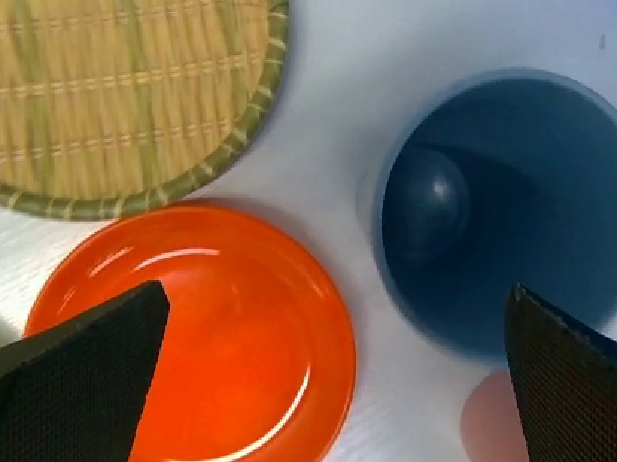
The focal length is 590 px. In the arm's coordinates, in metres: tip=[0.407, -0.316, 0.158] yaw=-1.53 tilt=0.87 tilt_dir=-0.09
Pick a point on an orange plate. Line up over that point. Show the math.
Orange plate: at (213, 364)
Where the gripper would land: (301, 258)
Error right in the image ≈ -0.040 m
Error up in the image ≈ -0.052 m
Image right, in the arm's axes = (cos(yaw), sin(yaw)) = (cos(-1.53), sin(-1.53)) = (0.041, -0.999)
Image up, in the arm's axes = (-sin(yaw), cos(yaw)) = (0.999, 0.041)
Move = error right · image right + error up · image up = -0.040 · (0.041, -0.999) + (-0.052) · (0.999, 0.041) = (-0.054, 0.038) m
New position = tip + move = (0.407, -0.316) + (-0.054, 0.038) = (0.353, -0.278) m
Distance to move = √((-0.054)² + 0.038²) = 0.066 m
Lined up to begin with (within 0.02 m)? 0.066 ≥ 0.02, so no
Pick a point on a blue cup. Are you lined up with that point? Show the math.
Blue cup: at (519, 215)
Where the gripper would land: (301, 258)
Error right in the image ≈ 0.089 m
Error up in the image ≈ 0.020 m
Image right, in the arm's axes = (cos(yaw), sin(yaw)) = (cos(-1.53), sin(-1.53)) = (0.041, -0.999)
Image up, in the arm's axes = (-sin(yaw), cos(yaw)) = (0.999, 0.041)
Move = error right · image right + error up · image up = 0.089 · (0.041, -0.999) + 0.020 · (0.999, 0.041) = (0.024, -0.088) m
New position = tip + move = (0.407, -0.316) + (0.024, -0.088) = (0.431, -0.404) m
Distance to move = √(0.024² + (-0.088)²) = 0.091 m
Lined up (within 0.02 m)? 0.091 ≥ 0.02, so no
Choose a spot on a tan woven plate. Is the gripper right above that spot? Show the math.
Tan woven plate: at (72, 29)
Where the gripper would land: (301, 258)
Error right in the image ≈ -0.102 m
Error up in the image ≈ 0.101 m
Image right, in the arm's axes = (cos(yaw), sin(yaw)) = (cos(-1.53), sin(-1.53)) = (0.041, -0.999)
Image up, in the arm's axes = (-sin(yaw), cos(yaw)) = (0.999, 0.041)
Move = error right · image right + error up · image up = -0.102 · (0.041, -0.999) + 0.101 · (0.999, 0.041) = (0.097, 0.106) m
New position = tip + move = (0.407, -0.316) + (0.097, 0.106) = (0.504, -0.210) m
Distance to move = √(0.097² + 0.106²) = 0.144 m
Lined up (within 0.02 m)? 0.144 ≥ 0.02, so no
